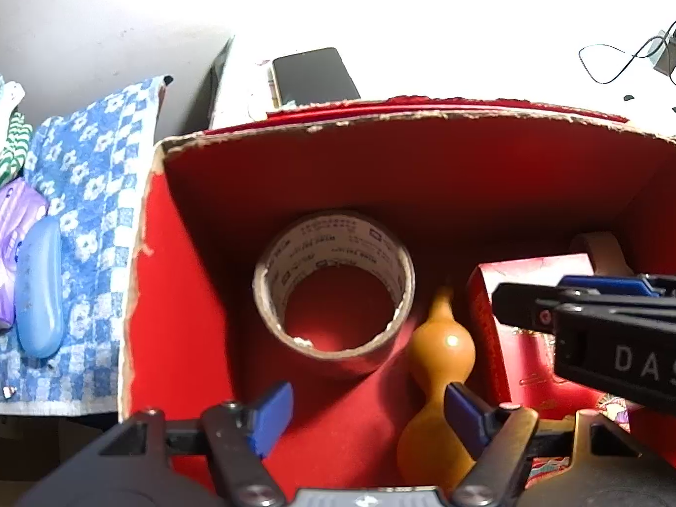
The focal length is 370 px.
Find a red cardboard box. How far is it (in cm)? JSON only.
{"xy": [471, 183], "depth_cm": 18.7}
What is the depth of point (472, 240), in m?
0.245
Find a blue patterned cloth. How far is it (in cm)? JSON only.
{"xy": [87, 160], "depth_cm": 32.0}
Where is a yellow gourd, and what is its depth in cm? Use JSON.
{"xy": [441, 352], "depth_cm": 19.6}
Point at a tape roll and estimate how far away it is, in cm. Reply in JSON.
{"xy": [332, 238], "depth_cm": 21.9}
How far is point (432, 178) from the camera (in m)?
0.182
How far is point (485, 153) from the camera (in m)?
0.165
